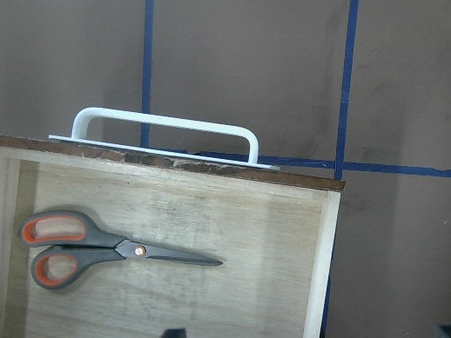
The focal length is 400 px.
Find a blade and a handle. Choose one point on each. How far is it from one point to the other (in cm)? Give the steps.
Blade: pixel (131, 249), depth ≈ 38.3 cm
Handle: pixel (86, 115), depth ≈ 35.3 cm
Offset in the image plane ≈ 12.7 cm
Depth offset = 38.3 − 35.3 = 3.0 cm
Distance = √(offset in the image plane² + depth offset²) = √(12.7² + 3.0²) = 13.0 cm
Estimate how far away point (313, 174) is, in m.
0.50
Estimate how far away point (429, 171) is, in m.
0.49
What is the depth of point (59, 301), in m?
0.40
